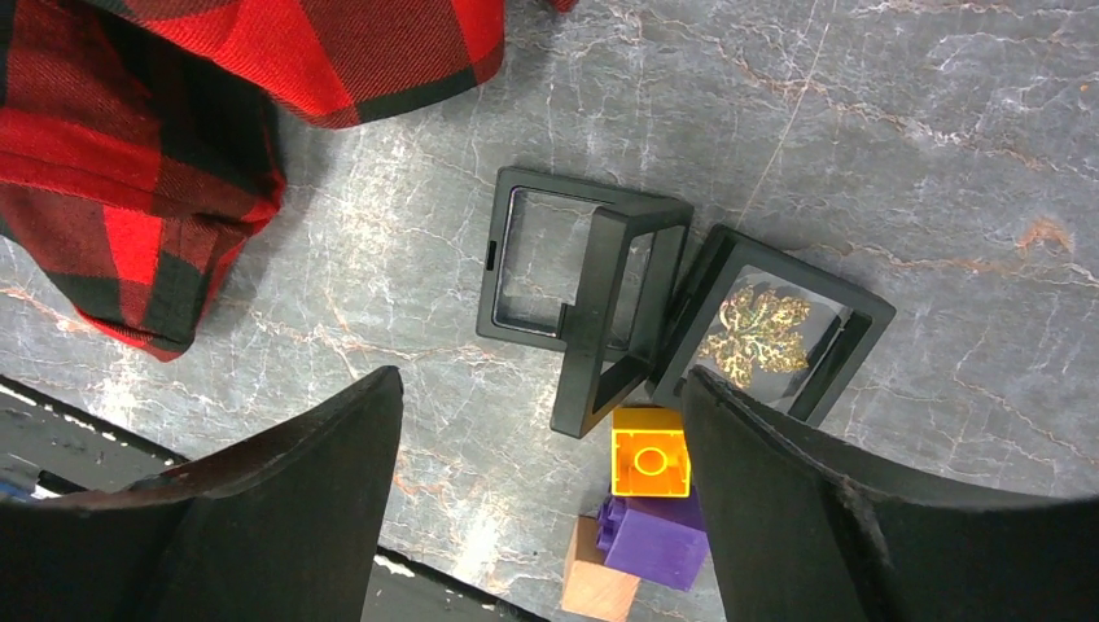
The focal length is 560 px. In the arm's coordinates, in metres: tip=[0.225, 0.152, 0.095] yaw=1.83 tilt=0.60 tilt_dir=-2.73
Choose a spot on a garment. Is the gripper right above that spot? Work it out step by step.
Garment: pixel (143, 80)
Going straight down, the gripper lands at: (565, 292)
Gap right in the image ≈ -0.131 m
Gap up in the image ≈ 0.078 m
Image right, in the arm's axes = (cos(yaw), sin(yaw)) = (cos(1.83), sin(1.83)) = (-0.256, 0.967)
Image up, in the arm's axes = (-sin(yaw), cos(yaw)) = (-0.967, -0.256)
Move = gap right × image right + gap up × image up = -0.131 × (-0.256, 0.967) + 0.078 × (-0.967, -0.256) = (-0.042, -0.147) m
Target = tip + move = (0.225, 0.152) + (-0.042, -0.147) = (0.183, 0.005) m
Distance to move = √((-0.042)² + (-0.147)²) = 0.153 m
Lined up (within 0.02 m)? 0.153 ≥ 0.02, so no
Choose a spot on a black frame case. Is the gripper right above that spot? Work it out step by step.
Black frame case: pixel (730, 252)
Going straight down, the gripper lands at: (565, 292)
Gap right in the image ≈ 0.059 m
Gap up in the image ≈ 0.024 m
Image right, in the arm's axes = (cos(yaw), sin(yaw)) = (cos(1.83), sin(1.83)) = (-0.256, 0.967)
Image up, in the arm's axes = (-sin(yaw), cos(yaw)) = (-0.967, -0.256)
Move = gap right × image right + gap up × image up = 0.059 × (-0.256, 0.967) + 0.024 × (-0.967, -0.256) = (-0.038, 0.051) m
Target = tip + move = (0.225, 0.152) + (-0.038, 0.051) = (0.187, 0.203) m
Distance to move = √((-0.038)² + 0.051²) = 0.064 m
Lined up (within 0.02 m)? 0.064 ≥ 0.02, so no
